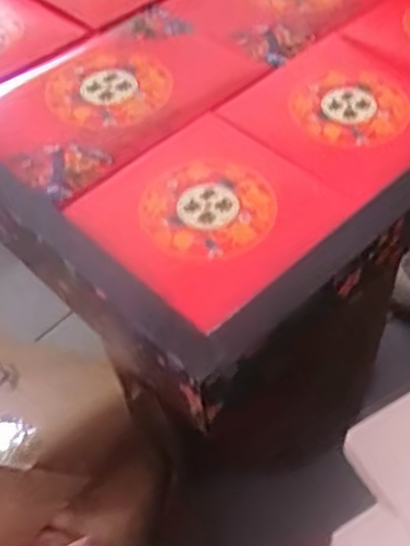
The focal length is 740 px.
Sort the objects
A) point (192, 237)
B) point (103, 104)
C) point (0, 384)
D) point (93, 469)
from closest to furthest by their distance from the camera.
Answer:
1. point (192, 237)
2. point (103, 104)
3. point (93, 469)
4. point (0, 384)

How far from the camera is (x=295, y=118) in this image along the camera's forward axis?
481mm

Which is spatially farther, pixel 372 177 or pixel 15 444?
pixel 15 444

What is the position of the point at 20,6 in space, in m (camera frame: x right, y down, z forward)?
(-0.153, -0.223, 0.602)

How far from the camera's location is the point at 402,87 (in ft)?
1.637

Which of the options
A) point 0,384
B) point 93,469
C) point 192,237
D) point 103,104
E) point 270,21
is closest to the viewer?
point 192,237

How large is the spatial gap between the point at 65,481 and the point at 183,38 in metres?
0.366

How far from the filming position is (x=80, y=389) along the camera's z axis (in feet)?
2.277

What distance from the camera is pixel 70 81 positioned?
50.5 centimetres

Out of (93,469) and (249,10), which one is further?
(93,469)

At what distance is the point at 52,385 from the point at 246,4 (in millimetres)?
387

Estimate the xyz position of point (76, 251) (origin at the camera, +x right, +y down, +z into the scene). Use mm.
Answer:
(-69, -12, 399)

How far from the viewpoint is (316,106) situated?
48.8 centimetres

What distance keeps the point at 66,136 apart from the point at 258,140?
0.412 ft

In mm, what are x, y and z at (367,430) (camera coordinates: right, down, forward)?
(81, 77, 375)

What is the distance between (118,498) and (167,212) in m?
0.308

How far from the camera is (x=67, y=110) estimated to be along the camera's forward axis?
0.492m

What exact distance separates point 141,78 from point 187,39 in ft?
0.209

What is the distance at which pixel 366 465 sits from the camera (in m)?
0.362

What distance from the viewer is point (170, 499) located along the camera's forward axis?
683mm

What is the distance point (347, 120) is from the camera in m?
0.479

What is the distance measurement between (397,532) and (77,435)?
36.0cm

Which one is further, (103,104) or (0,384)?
(0,384)
